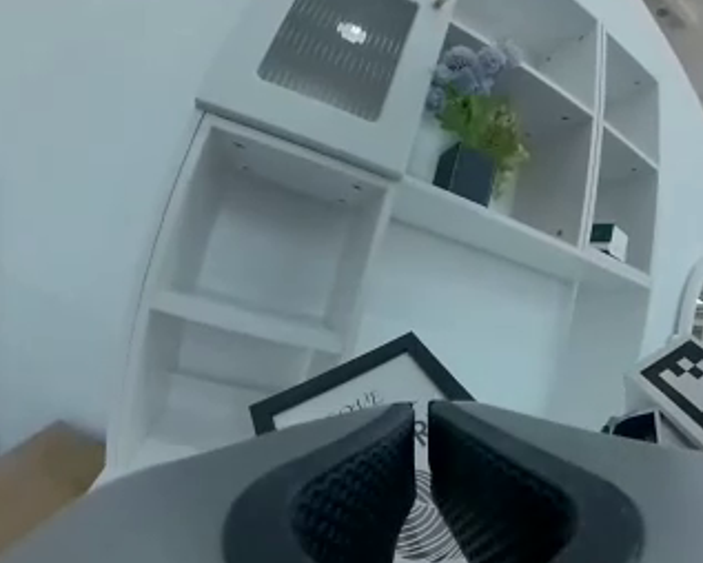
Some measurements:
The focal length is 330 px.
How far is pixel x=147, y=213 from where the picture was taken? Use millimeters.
620 millimeters.
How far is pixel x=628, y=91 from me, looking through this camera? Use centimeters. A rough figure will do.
70 centimeters.
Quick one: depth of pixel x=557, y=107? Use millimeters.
577 millimeters.
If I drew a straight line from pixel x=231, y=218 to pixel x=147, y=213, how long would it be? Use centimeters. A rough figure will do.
17 centimeters.
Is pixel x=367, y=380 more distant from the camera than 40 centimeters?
No.
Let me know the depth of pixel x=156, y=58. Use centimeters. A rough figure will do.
60 centimeters.
